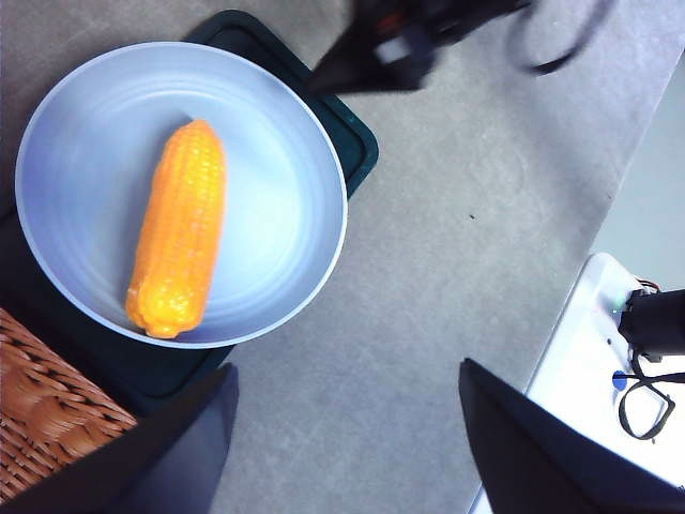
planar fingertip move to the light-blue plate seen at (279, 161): 55 mm left, then 11 mm up
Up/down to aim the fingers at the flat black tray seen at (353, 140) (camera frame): up
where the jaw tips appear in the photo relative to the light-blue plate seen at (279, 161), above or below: below
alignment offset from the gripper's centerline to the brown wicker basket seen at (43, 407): 161 mm left, then 92 mm down
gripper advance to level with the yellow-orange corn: 163 mm
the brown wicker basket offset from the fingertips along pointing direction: 106 mm
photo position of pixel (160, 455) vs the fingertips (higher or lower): lower
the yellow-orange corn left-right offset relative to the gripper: 100 mm left
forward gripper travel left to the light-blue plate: 266 mm
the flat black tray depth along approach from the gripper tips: 305 mm
